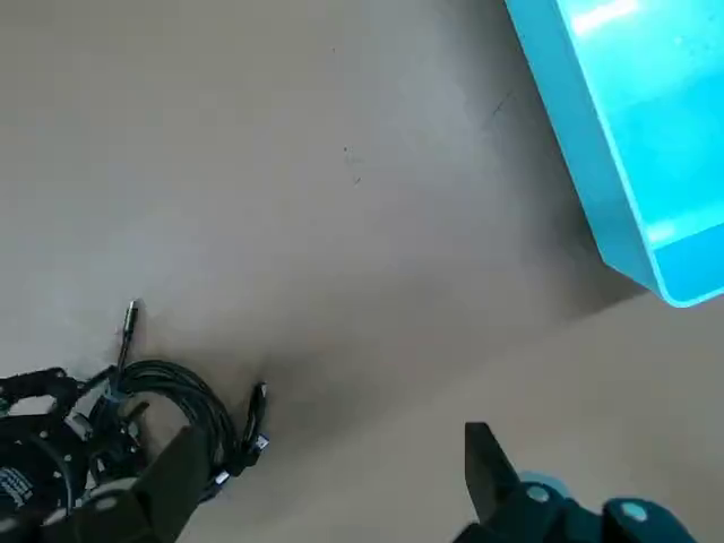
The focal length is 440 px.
How far is the surface at (x=567, y=311) beyond the surface at (x=181, y=494) as seen from the camera? around 266 mm
Let me check the distance from the surface at (x=471, y=325) to the surface at (x=214, y=126). around 286 mm
Estimate how far from the lens the surface at (x=686, y=403) is. around 389 mm
Tell me how far into the scene the surface at (x=456, y=375) sits, measured from the camera. around 401 mm
What's the range from the camera to the surface at (x=471, y=325)? around 392 mm
What's the range from the camera to the surface at (x=706, y=74)? around 346 mm
What's the distance from my viewpoint to the surface at (x=214, y=126)? around 379 mm
